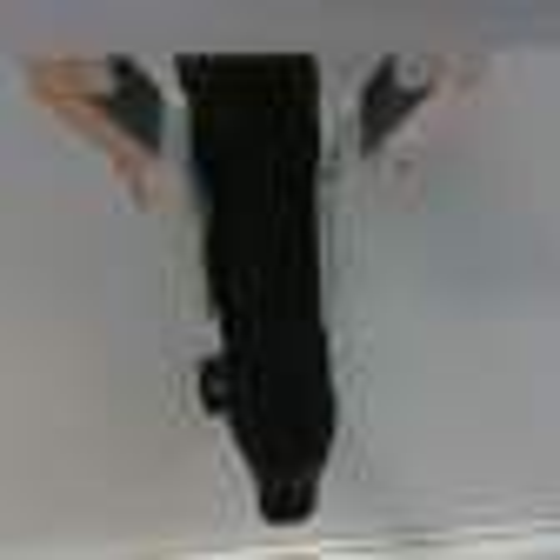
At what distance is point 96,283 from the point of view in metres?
0.341

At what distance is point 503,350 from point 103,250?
0.219m

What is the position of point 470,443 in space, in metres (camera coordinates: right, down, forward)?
(0.105, 0.093, 0.404)

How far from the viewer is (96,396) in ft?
1.161

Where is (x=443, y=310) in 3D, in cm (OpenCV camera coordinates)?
(8.3, 1.5, 37.3)

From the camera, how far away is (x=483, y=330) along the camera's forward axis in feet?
1.250

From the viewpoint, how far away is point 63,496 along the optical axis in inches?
14.51

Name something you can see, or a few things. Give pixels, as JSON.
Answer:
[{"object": "dark handle", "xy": [263, 250]}]

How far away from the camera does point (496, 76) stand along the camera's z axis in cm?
34.1

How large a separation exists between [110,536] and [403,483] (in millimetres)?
166

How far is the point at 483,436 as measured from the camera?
1.324 feet

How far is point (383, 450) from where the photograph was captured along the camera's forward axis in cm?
39.5

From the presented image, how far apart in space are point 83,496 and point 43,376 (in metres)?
0.071

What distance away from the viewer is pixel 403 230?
1.170 ft

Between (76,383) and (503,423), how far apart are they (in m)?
0.236
